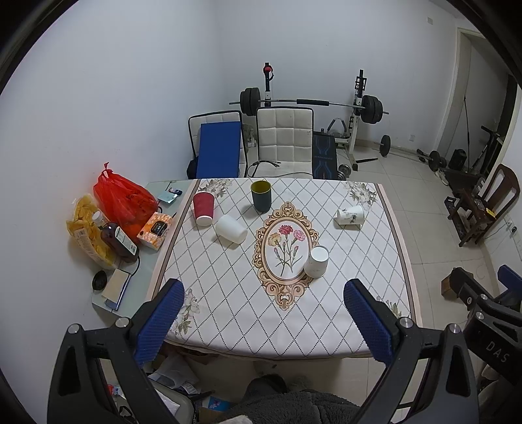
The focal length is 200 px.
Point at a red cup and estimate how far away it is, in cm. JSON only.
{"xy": [203, 208], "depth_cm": 69.6}
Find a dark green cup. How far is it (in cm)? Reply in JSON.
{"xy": [261, 195], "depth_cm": 67.7}
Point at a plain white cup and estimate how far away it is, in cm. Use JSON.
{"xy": [230, 229], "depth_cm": 63.1}
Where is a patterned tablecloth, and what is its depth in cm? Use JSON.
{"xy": [234, 294], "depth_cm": 55.3}
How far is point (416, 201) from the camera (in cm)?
168.6
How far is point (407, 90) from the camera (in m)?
1.586
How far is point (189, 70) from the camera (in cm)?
111.8
